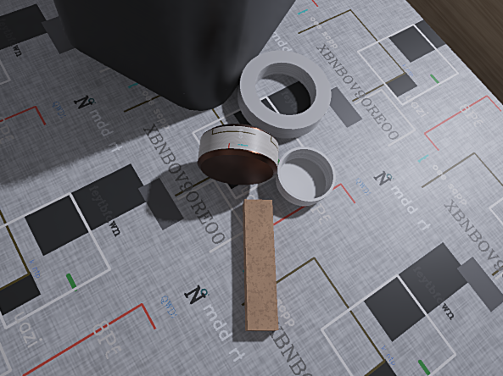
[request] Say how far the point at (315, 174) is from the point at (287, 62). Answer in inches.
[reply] 5.8 in
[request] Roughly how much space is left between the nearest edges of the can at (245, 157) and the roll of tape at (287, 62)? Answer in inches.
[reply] 1.4 in
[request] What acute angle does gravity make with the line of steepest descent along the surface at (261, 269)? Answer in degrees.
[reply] 90°
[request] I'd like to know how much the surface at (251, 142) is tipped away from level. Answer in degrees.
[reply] 11°
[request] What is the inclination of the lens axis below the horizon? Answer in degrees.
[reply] 67°
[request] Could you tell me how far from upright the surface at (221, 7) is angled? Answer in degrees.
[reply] 0°
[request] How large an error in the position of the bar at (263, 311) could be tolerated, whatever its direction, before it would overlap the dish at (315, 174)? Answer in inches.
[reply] 0.6 in
